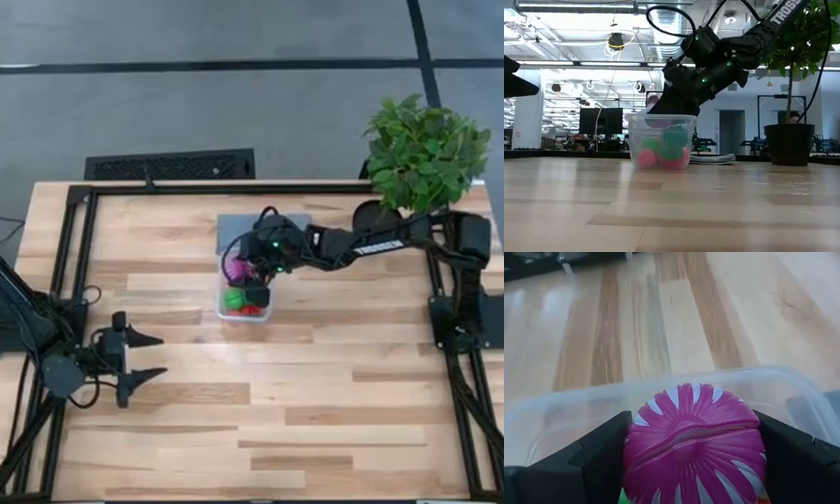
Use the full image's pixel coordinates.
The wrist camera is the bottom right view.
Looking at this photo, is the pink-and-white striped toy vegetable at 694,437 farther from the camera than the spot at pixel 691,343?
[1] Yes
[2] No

2

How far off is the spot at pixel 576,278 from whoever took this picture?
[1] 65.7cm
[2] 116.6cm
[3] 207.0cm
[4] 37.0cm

4

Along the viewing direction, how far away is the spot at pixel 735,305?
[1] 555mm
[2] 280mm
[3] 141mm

2

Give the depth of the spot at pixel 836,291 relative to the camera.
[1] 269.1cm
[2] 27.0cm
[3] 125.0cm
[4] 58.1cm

2

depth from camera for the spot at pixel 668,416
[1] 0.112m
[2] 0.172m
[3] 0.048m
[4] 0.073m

4

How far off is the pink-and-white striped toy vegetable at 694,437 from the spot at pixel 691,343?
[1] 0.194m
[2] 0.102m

1

